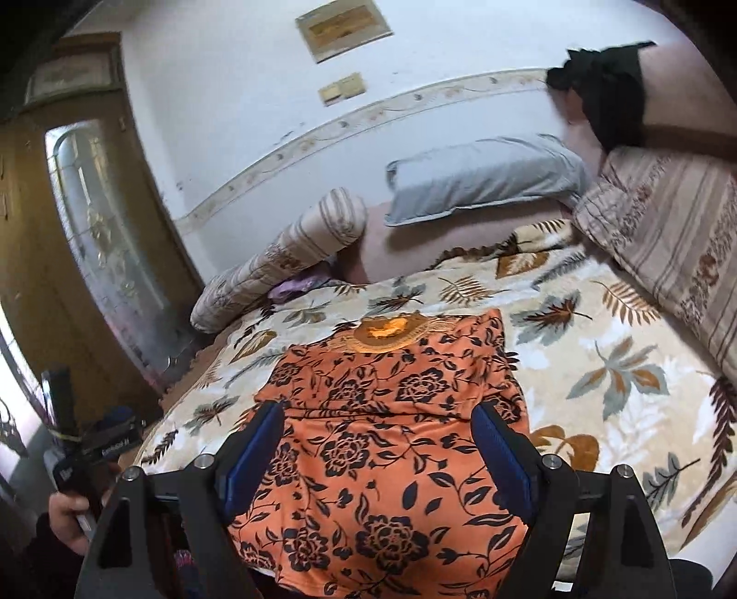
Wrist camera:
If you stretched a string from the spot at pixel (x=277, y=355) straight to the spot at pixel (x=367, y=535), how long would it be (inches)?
Around 20.3 inches
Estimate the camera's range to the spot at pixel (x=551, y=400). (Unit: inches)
Around 12.1 inches
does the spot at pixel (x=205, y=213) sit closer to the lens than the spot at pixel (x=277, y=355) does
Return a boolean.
False
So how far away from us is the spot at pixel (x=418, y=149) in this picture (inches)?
Around 35.2 inches
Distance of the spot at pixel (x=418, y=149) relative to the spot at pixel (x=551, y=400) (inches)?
Around 37.5 inches
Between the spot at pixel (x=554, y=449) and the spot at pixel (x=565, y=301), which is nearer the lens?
The spot at pixel (x=554, y=449)
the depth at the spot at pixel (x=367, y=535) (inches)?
Around 9.7 inches
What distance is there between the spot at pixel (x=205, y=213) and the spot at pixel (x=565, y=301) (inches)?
Around 60.0 inches
